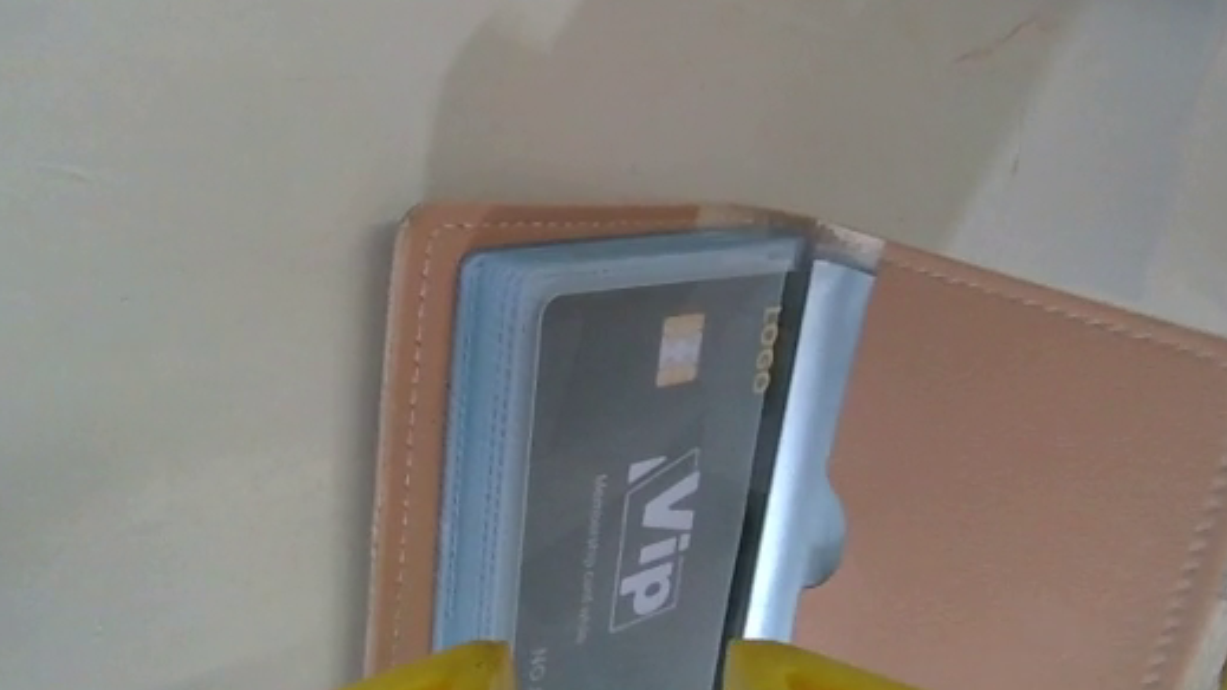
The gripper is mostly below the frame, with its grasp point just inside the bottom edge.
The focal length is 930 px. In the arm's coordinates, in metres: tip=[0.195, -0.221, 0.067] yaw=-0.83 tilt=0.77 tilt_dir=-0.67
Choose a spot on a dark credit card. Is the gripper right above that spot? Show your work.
Dark credit card: pixel (630, 509)
Where the gripper would land: (364, 507)
Gap right in the picture ~ 0.035 m
Gap up in the picture ~ -0.008 m
Picture right, in the arm's axes = (cos(yaw), sin(yaw)) = (cos(-0.83), sin(-0.83)) = (0.675, -0.738)
Picture up, in the arm's axes = (-sin(yaw), cos(yaw)) = (0.738, 0.675)
Move = gap right * picture right + gap up * picture up = 0.035 * (0.675, -0.738) + (-0.008) * (0.738, 0.675) = (0.018, -0.031) m
Target = tip + move = (0.195, -0.221) + (0.018, -0.031) = (0.213, -0.252) m
Length of the move = sqrt(0.018**2 + (-0.031)**2) = 0.036 m
Lined up (within 0.02 m)? 0.036 >= 0.02, so no
